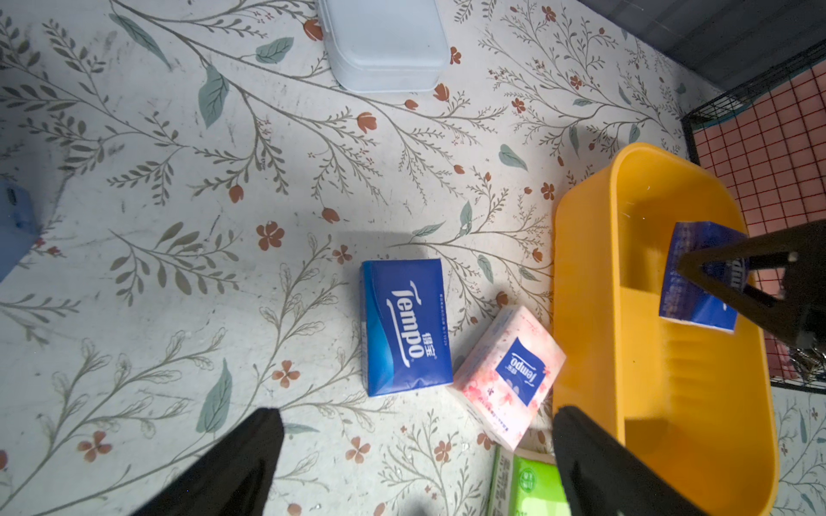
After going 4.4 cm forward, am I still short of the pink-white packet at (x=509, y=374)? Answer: yep
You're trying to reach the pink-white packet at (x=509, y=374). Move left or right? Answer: right
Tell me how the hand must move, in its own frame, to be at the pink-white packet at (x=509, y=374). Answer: right 6.3 cm, down 6.1 cm, forward 7.4 cm
